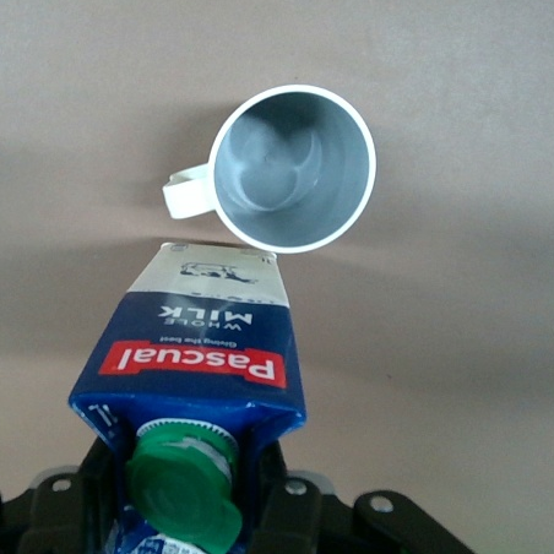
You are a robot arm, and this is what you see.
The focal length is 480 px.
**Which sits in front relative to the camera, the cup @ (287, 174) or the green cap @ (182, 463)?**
green cap

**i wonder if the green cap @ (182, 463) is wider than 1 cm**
yep

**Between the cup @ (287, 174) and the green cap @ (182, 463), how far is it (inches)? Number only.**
9

